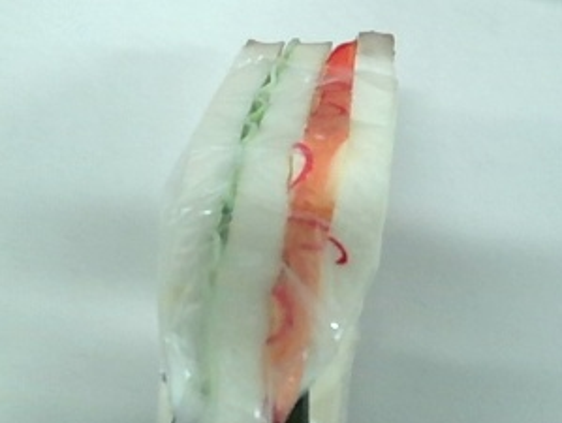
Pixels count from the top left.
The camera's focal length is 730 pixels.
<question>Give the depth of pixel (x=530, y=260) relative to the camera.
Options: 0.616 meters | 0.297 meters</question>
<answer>0.297 meters</answer>
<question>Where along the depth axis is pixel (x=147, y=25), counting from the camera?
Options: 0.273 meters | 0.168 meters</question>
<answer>0.273 meters</answer>
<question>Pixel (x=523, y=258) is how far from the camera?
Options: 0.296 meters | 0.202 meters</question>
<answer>0.296 meters</answer>
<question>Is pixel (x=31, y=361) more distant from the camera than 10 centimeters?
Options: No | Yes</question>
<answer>Yes</answer>
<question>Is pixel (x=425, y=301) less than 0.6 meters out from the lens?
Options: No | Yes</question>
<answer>Yes</answer>
